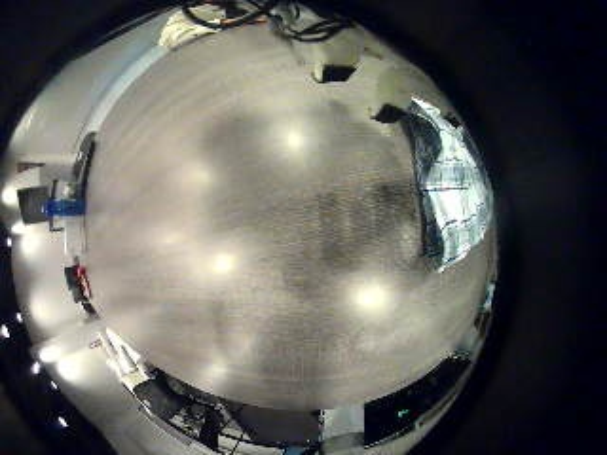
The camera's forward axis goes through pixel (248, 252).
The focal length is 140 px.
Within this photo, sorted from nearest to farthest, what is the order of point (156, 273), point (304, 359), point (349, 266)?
point (349, 266), point (304, 359), point (156, 273)

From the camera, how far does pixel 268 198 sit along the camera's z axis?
123 mm

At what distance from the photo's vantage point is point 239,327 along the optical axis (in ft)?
0.507

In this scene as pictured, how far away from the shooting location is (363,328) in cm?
10.6

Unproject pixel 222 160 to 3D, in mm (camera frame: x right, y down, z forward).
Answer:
(-26, -98, 133)

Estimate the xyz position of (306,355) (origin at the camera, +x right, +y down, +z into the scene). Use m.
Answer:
(0.067, 0.117, 0.131)

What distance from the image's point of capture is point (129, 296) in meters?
0.253

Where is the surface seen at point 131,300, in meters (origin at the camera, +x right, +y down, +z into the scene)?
(-0.257, 0.108, 0.252)

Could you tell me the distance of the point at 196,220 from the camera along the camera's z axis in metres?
0.155

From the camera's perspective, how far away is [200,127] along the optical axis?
137 mm

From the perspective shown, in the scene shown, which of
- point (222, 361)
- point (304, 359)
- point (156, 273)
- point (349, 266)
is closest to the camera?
point (349, 266)

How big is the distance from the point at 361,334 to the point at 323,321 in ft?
0.158

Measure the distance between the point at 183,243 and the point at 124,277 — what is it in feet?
0.726

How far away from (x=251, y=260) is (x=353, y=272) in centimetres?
9.5

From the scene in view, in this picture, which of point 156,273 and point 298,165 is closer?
point 298,165

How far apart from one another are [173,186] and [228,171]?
3.21 inches

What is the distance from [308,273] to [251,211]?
3.06 inches

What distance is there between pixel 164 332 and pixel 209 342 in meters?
0.113

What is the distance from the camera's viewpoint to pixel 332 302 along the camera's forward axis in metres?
0.115

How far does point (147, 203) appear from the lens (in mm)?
186

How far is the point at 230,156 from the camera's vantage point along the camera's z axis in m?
0.130

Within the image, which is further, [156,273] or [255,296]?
[156,273]

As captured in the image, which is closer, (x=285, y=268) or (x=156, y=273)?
(x=285, y=268)
